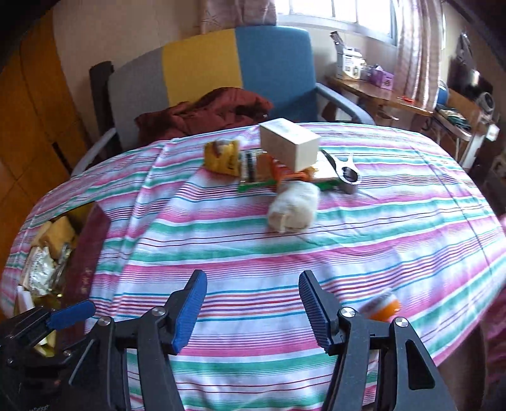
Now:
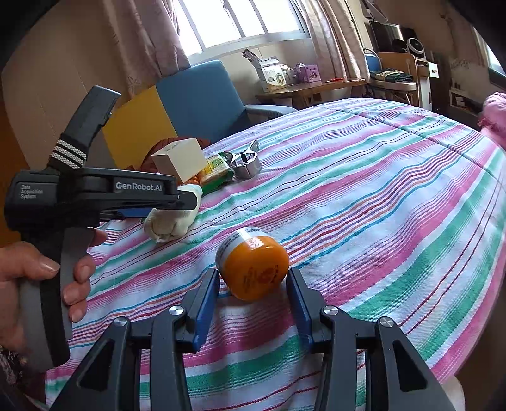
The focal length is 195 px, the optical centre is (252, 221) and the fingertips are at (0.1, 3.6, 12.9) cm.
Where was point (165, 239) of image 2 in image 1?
[285, 230]
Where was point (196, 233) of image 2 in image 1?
[312, 233]
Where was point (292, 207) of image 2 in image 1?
[386, 247]
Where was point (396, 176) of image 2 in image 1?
[442, 249]
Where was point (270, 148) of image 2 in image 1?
[362, 166]
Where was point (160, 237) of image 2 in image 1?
[284, 229]
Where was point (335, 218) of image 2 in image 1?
[408, 265]
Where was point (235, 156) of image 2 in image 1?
[336, 163]
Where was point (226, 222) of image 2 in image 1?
[339, 234]
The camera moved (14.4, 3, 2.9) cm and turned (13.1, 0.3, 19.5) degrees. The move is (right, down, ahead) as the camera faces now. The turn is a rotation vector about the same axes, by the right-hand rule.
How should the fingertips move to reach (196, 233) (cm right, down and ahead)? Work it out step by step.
Match in image 1: (312, 233)
Lens distortion: small
With the camera's turn undone = (312, 233) rotated by (-13.1, -0.3, -19.5) degrees = (321, 257)
Shift in x = 321 - 196 = 125 px
Pixels from centre = 321 - 252 = 69 px
Depth = (focal length * move right - pixels from centre * move ahead) / shift = (195 * 14.4 - 69 * 2.9) / 125 = (2808 - 200.1) / 125 = 2607.9 / 125 = 20.9 cm
Right of the camera: about -6.2 cm
Down from the camera: about 1.3 cm
From the fingertips = (right, down, depth) - fingertips = (-6.2, 1.3, 20.9) - (0.1, 3.6, 12.9) = (-6.3, -2.3, 8.0) cm
Would the fingertips close on that exact spot? no
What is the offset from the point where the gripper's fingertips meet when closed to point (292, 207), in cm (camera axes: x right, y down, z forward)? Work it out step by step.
Match in image 1: (386, 247)
Lens distortion: too large to triangulate
Estimated depth: about 17.7 cm
Right of the camera = (x - centre x) * depth / focal length = (292 - 252) * 17.7 / 195 = 3.6 cm
Down from the camera = (y - centre y) * depth / focal length = (207 - 221) * 17.7 / 195 = -1.3 cm
From the fingertips = (right, down, depth) - fingertips = (3.6, -1.3, 17.7) - (0.1, 3.6, 12.9) = (3.5, -4.9, 4.8) cm
Would the fingertips close on that exact spot? no
